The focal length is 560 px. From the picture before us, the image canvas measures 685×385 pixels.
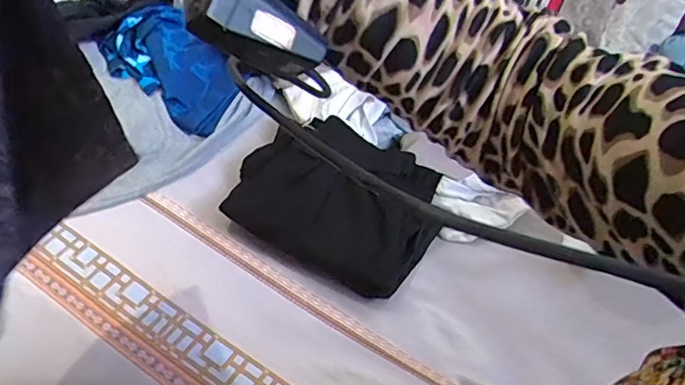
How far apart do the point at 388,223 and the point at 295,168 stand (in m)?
0.147

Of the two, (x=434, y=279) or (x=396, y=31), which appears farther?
(x=434, y=279)

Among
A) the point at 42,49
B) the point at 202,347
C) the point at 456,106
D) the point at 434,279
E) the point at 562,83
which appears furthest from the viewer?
the point at 434,279

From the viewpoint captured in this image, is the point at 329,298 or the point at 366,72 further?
the point at 329,298

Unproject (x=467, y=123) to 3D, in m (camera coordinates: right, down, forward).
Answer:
(0.073, -0.040, 0.324)

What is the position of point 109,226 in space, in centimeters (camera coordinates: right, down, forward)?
(-31.1, 4.5, 74.7)

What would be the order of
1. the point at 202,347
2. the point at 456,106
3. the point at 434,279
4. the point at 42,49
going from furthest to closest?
the point at 434,279 → the point at 202,347 → the point at 42,49 → the point at 456,106

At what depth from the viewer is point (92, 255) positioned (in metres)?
0.723

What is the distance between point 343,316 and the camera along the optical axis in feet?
2.285

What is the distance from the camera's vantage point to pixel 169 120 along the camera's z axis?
2.785ft

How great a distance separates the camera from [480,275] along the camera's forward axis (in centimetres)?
74.9

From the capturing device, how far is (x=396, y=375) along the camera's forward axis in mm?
646

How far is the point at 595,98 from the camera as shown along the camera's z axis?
28.1 cm

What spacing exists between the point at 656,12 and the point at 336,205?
0.712 meters

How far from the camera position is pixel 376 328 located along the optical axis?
0.701 meters

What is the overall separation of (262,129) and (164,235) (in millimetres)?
226

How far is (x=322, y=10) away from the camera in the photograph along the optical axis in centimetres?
28.5

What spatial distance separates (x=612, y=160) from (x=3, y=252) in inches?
15.66

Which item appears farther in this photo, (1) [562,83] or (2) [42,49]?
(2) [42,49]

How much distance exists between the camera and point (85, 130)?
1.474ft

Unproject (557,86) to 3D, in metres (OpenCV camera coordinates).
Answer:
(0.114, -0.056, 0.294)

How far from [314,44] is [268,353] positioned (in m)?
0.467

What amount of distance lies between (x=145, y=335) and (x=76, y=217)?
0.709 feet
